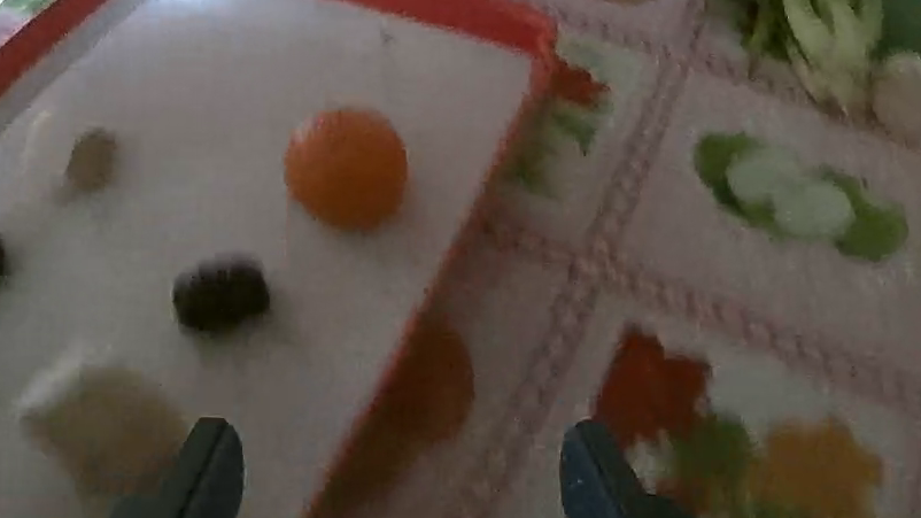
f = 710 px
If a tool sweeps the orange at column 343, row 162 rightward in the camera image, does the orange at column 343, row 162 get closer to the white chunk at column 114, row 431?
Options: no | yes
no
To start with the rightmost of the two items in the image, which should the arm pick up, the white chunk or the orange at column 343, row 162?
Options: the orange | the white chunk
the orange
